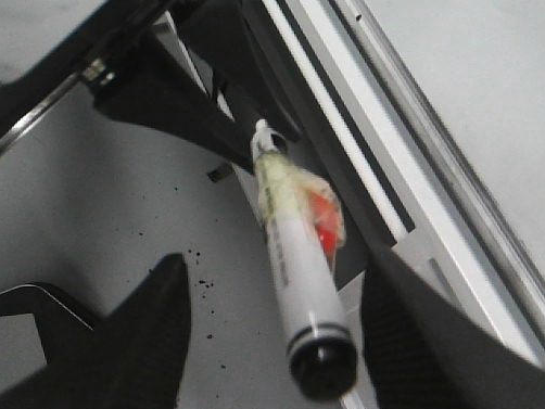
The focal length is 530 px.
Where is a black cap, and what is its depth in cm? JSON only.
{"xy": [324, 365], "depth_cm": 8.6}
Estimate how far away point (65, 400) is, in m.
0.06
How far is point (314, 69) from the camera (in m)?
0.40
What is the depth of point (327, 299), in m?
0.10
